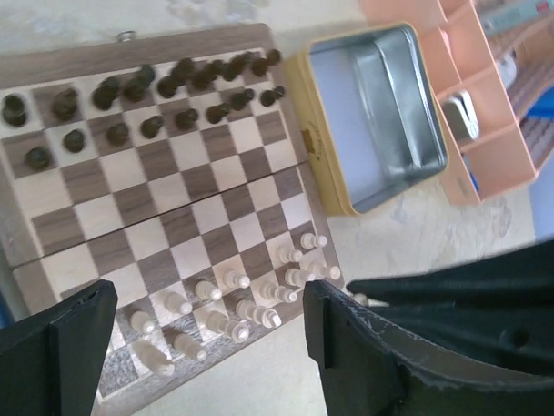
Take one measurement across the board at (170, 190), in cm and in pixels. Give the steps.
Actual span: about 28.1 cm
Endpoints: (5, 254), (301, 141)
Span in the image = sqrt((301 - 5)^2 + (254 - 141)^2) = 317 px
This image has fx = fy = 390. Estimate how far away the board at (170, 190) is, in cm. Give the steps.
Depth = focal length * actual span / span in the image = 390 * 28.1 / 317 = 34.6 cm
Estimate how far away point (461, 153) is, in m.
0.527
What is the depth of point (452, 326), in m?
0.178
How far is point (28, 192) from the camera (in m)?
0.278
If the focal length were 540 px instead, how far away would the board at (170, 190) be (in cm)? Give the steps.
Depth = focal length * actual span / span in the image = 540 * 28.1 / 317 = 47.9 cm
